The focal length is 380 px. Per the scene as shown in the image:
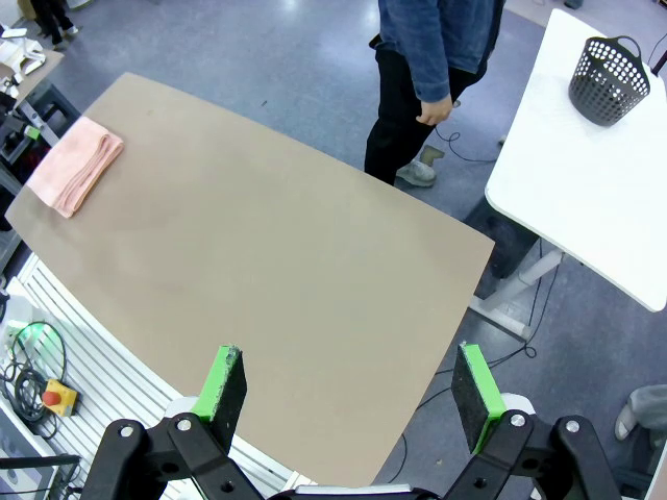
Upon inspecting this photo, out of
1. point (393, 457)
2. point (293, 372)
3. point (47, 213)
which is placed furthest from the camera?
point (393, 457)

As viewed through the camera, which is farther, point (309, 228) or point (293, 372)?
point (309, 228)

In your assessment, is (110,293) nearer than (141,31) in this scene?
Yes

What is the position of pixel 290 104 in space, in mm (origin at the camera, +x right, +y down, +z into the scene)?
(-256, -870, 2038)

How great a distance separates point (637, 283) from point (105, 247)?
129.4 centimetres

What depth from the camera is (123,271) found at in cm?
74.0

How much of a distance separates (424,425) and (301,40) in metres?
2.429

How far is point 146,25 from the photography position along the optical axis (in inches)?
97.19

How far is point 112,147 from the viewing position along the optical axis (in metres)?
0.860

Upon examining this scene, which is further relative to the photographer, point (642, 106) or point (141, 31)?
point (141, 31)

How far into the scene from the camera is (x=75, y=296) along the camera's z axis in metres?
0.717

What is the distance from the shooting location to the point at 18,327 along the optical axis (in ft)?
2.504

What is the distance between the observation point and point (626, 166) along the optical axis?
856 mm

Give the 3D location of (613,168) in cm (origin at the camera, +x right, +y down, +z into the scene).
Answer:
(79.9, -25.2, 85.0)

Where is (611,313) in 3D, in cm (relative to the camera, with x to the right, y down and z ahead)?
(147.5, 30.5, 161.0)

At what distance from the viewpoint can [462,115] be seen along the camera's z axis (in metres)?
2.022

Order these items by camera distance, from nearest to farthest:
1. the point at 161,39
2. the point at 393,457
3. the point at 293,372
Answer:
the point at 293,372 → the point at 393,457 → the point at 161,39

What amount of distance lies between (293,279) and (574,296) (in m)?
1.610

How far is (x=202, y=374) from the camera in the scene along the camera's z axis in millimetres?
662

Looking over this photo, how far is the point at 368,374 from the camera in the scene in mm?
666

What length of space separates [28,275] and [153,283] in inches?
22.88

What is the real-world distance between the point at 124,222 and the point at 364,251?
21.88 inches

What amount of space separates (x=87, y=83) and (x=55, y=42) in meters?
1.108
